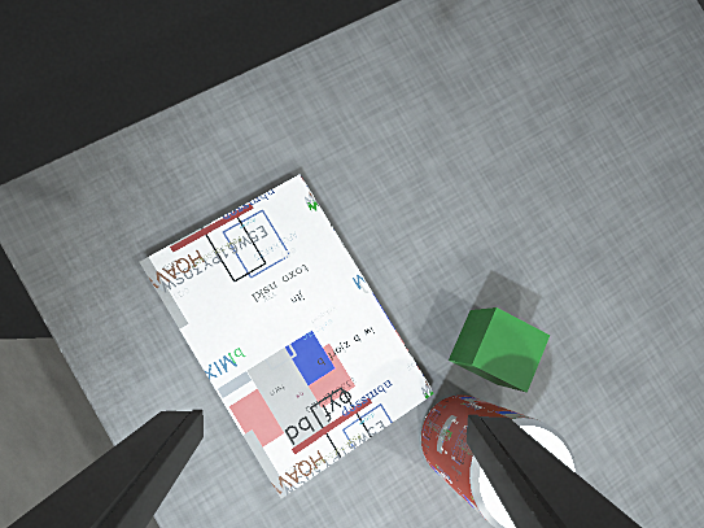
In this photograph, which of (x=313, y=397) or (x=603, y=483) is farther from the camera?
(x=603, y=483)

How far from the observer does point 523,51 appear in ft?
1.47

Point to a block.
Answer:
[499,348]

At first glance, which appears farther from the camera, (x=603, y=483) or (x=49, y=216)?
(x=603, y=483)

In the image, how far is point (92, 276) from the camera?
1.156 feet

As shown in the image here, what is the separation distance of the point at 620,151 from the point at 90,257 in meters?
0.51

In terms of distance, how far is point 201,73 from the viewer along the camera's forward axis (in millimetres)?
1084

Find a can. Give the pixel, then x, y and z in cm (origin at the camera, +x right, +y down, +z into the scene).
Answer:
(462, 463), at (7.4, 13.4, 28.4)

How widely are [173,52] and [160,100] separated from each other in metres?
0.13

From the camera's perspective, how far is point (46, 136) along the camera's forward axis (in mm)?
1003

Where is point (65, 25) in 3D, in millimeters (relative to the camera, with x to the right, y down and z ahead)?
(-693, -574, 1050)

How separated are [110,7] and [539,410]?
1279mm

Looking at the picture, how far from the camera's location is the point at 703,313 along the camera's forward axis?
17.12 inches

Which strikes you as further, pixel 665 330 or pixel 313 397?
pixel 665 330

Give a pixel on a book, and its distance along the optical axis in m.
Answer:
(288, 332), 0.355 m

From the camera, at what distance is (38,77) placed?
1.02 meters

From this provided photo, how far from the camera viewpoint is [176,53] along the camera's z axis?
108.1 cm

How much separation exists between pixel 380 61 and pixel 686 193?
34.1cm

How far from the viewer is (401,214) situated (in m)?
0.40

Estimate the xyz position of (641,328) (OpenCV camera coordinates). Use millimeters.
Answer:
(281, 64, 422)
